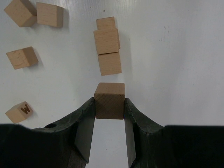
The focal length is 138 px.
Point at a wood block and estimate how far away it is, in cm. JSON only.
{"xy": [109, 94], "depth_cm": 13.5}
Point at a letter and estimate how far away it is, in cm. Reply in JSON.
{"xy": [19, 112], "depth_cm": 27.3}
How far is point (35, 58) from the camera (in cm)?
25.4
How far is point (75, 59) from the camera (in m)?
0.262
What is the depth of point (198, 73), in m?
0.280
